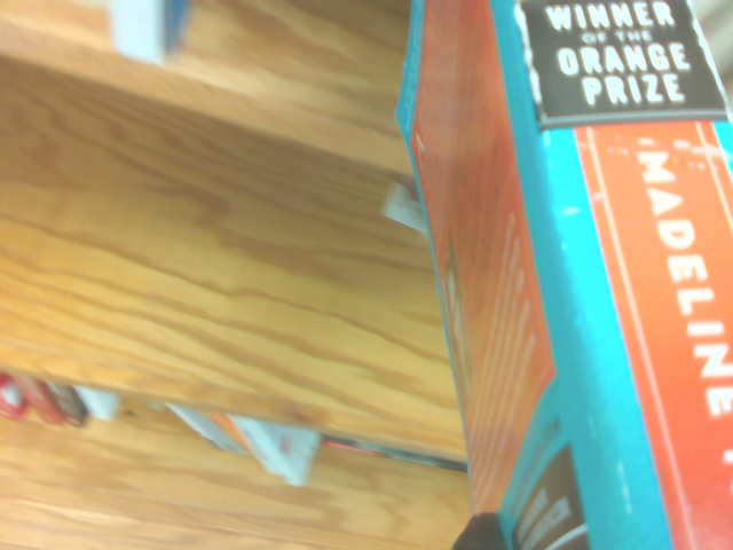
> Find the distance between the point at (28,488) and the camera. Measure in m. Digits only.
0.876
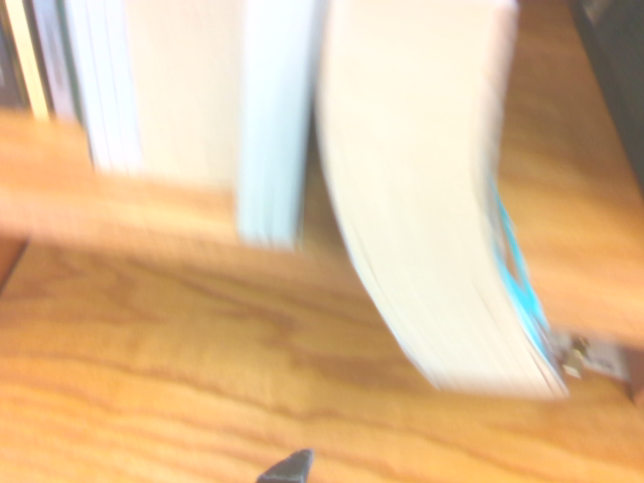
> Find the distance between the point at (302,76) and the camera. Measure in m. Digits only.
0.160
